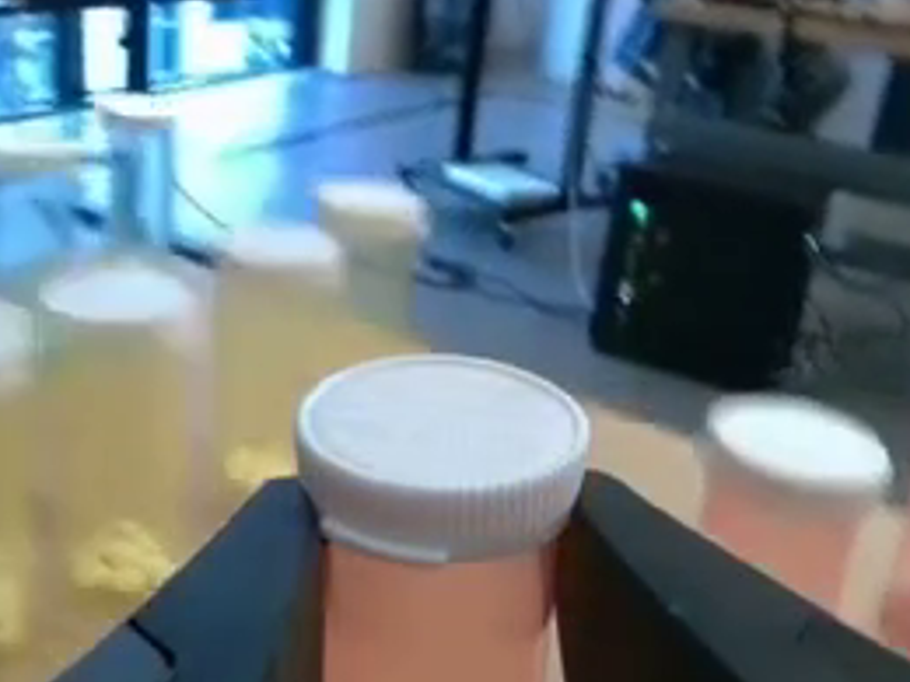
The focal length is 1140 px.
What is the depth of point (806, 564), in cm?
16.9
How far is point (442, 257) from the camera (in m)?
3.34
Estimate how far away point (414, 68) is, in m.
4.99
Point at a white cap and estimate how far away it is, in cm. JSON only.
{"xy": [439, 435], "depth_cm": 10.3}
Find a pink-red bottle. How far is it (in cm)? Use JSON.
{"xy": [796, 459], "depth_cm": 16.6}
